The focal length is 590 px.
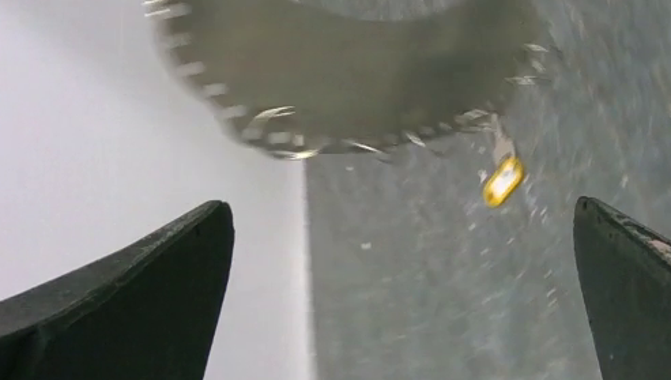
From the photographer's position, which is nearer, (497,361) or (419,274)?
(497,361)

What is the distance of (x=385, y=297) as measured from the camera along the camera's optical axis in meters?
0.63

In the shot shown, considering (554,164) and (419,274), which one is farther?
(419,274)

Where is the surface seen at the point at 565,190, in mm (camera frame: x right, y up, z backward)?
(171, 0, -421)

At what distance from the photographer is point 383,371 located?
0.62 m

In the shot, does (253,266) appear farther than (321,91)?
Yes

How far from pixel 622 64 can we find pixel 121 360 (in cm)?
37.9

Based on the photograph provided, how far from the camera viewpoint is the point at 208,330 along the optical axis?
5.59 inches

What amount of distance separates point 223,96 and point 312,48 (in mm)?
34

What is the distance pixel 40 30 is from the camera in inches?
28.67

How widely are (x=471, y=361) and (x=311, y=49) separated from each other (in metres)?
0.38

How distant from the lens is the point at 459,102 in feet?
0.72

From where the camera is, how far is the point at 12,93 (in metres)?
0.70

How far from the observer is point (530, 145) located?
453 mm

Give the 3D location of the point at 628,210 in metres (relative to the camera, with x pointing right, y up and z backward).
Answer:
(0.195, -0.014, -0.373)

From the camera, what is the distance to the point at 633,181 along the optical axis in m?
0.37

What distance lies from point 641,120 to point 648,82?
25mm
